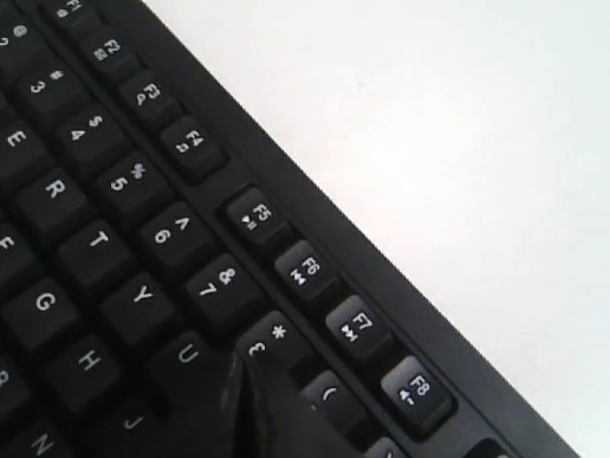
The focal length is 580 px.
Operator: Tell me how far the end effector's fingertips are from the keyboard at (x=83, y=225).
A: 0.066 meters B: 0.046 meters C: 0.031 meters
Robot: A
